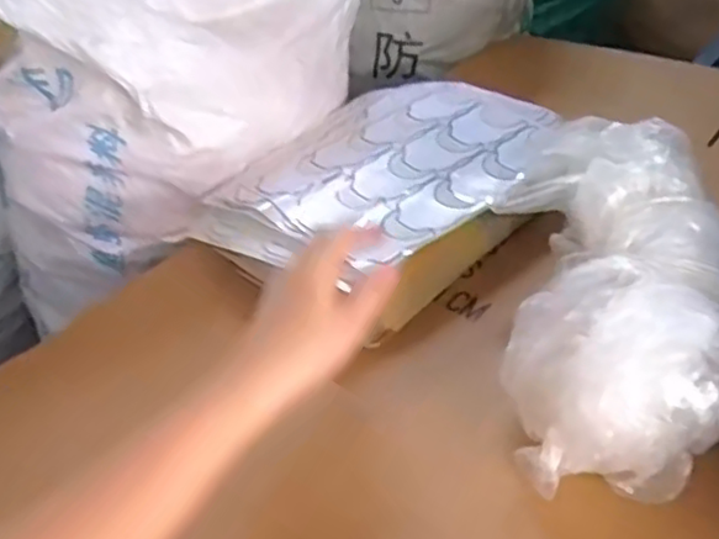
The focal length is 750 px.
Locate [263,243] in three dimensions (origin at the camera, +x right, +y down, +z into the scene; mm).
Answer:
(-82, -23, 651)

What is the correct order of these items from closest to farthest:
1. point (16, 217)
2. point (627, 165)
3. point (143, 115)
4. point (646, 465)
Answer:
point (646, 465) → point (627, 165) → point (143, 115) → point (16, 217)

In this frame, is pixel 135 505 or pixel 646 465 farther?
pixel 646 465

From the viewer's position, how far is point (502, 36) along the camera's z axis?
1034 millimetres

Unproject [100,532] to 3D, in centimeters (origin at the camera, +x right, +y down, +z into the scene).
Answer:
(-11.9, 12.1, 35.8)

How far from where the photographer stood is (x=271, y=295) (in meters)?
0.45

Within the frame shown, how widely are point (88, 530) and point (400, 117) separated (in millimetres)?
501

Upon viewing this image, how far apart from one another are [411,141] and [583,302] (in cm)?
29.0

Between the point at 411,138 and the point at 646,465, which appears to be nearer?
the point at 646,465

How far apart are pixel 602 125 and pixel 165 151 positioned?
1.209ft

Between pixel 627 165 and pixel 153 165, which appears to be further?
pixel 153 165

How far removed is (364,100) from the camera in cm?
80.3

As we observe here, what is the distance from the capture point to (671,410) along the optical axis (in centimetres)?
43.8

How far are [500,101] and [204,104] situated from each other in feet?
1.00

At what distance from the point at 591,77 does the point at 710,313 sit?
0.52 metres

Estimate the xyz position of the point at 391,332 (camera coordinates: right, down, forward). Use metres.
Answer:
(0.026, 0.050, 0.607)

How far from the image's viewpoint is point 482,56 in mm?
996

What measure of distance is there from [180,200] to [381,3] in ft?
1.48

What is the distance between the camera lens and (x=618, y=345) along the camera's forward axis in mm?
417

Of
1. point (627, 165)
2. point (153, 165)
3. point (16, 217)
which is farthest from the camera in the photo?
point (16, 217)

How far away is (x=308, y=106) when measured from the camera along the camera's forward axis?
76.1cm

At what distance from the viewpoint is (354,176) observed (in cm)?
67.5

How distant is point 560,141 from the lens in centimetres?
56.6
